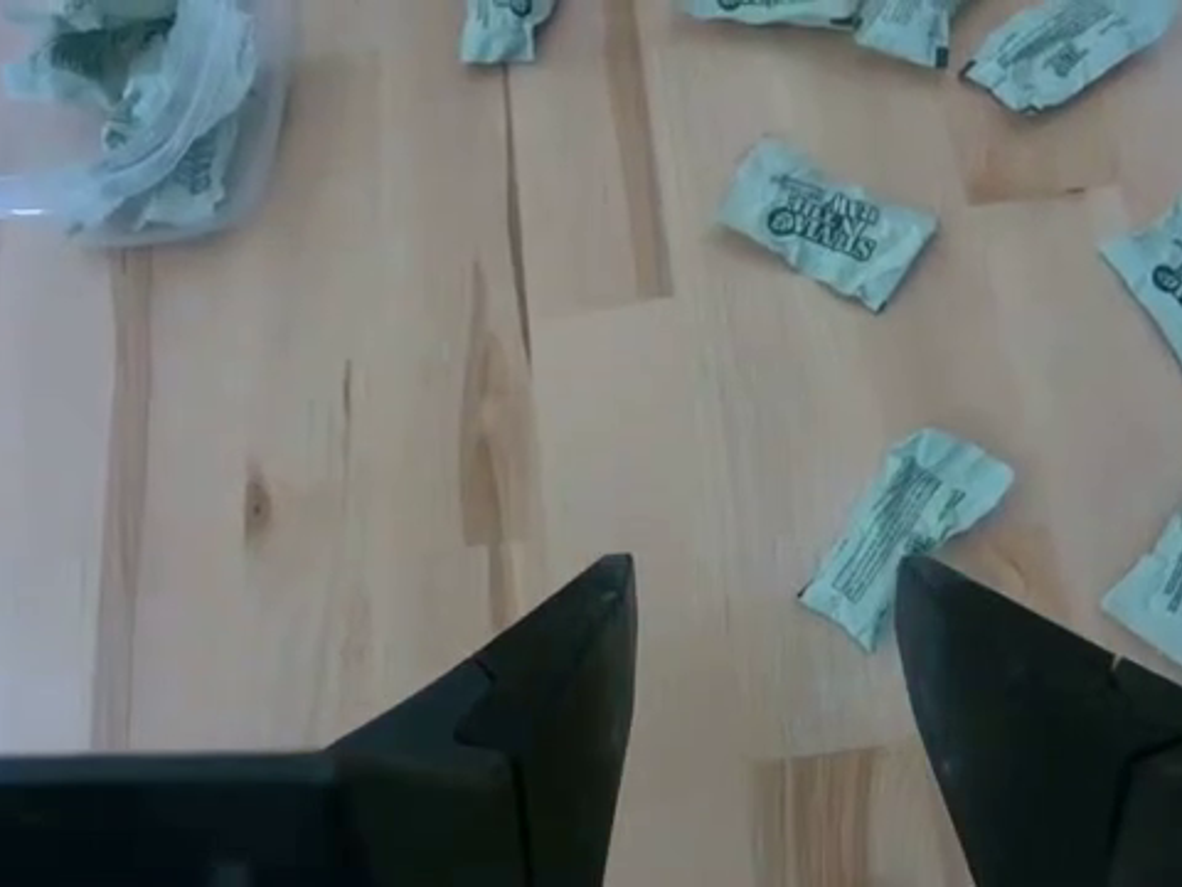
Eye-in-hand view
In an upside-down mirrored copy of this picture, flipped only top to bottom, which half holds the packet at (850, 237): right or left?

Right.

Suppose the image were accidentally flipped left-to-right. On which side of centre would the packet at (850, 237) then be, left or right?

Left.

